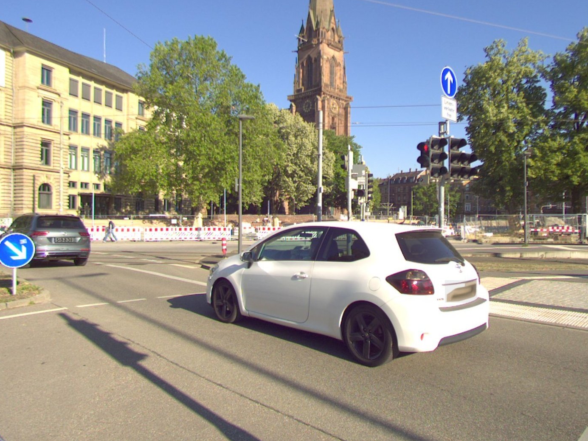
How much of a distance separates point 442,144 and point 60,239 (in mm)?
10779

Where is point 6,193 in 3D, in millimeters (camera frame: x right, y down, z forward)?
(-30744, -2810, 46531)

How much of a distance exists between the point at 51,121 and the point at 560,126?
191ft

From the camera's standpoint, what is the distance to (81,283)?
9831 millimetres

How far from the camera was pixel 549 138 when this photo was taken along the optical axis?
43555mm

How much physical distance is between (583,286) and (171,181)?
39433 mm

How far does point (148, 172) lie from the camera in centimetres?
4219

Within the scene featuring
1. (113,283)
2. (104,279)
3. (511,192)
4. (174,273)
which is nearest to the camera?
(113,283)

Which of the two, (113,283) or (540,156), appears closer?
(113,283)

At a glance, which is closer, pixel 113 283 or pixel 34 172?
pixel 113 283

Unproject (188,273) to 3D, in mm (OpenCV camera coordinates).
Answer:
(-3092, 1496, 12605)

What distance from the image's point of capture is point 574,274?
1064cm

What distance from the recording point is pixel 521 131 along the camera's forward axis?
135 ft

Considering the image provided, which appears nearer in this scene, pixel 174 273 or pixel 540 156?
pixel 174 273

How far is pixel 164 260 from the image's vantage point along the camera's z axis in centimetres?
1681

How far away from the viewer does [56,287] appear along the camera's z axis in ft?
30.4

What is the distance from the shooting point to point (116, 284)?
9.99 metres

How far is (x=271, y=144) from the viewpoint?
155 feet

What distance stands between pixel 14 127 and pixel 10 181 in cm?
563

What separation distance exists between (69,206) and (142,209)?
1194 cm

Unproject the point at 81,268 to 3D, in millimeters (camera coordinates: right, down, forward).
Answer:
(-6698, 1453, 13687)

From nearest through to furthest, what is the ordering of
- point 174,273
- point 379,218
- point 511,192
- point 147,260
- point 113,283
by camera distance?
point 379,218 < point 113,283 < point 174,273 < point 147,260 < point 511,192

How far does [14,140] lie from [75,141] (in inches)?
278
